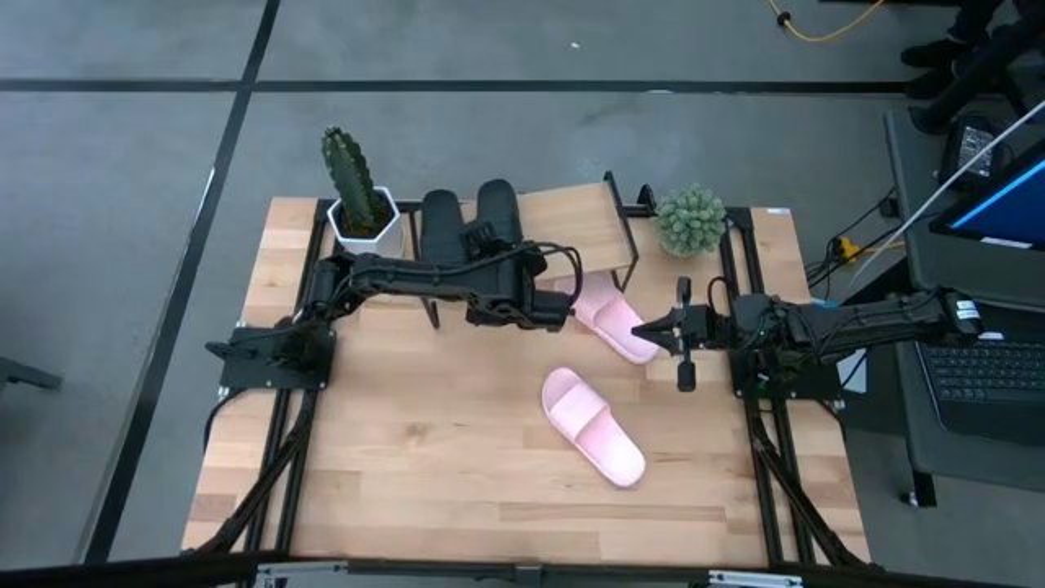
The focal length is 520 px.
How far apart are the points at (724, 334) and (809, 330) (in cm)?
12.4
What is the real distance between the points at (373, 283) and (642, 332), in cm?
44.9
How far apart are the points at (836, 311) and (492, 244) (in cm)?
54.4
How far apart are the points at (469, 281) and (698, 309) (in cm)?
35.3
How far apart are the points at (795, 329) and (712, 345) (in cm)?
14.1
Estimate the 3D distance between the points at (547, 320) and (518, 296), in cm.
9.5
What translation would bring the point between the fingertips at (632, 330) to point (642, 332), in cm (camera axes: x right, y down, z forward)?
1.4, 0.2, -1.4
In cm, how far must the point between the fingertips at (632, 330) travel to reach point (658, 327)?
4.4
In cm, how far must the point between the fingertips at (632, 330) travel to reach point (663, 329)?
5.3
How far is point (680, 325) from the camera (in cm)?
86.8
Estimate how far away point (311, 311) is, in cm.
72.7
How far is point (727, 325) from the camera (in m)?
0.826
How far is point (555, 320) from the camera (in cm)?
78.1
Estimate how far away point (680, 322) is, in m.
0.864
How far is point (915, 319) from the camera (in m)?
0.764
